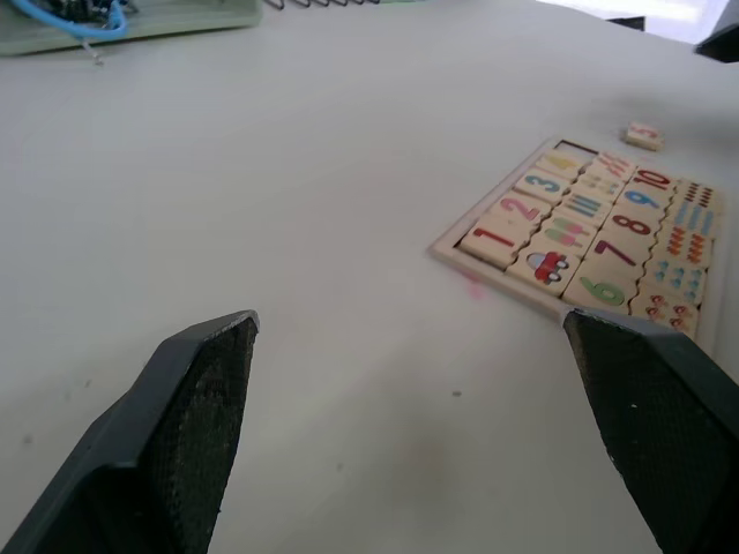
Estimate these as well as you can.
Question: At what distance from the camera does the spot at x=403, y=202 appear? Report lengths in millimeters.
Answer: Looks like 258 millimeters.

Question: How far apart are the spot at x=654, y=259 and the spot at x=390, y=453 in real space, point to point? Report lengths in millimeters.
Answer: The distance is about 183 millimeters.

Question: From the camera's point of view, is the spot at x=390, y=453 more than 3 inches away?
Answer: Yes.

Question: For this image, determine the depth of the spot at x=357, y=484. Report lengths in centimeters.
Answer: Depth: 13.9 centimeters.

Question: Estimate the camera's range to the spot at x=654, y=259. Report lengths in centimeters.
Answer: Somewhere near 23.9 centimeters.

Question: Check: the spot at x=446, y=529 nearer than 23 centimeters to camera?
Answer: Yes.

